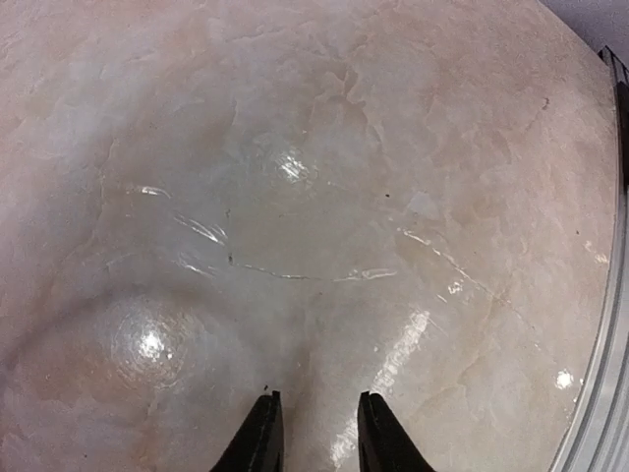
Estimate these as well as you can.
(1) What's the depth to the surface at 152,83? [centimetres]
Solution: 15 centimetres.
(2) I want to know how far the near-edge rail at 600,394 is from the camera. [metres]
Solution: 0.15 metres.
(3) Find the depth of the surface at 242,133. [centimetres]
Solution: 15 centimetres.
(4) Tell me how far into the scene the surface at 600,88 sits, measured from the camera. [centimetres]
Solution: 27 centimetres.
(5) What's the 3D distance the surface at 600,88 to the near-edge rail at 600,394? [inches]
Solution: 13 inches.
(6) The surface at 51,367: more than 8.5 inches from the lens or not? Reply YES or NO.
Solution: NO.
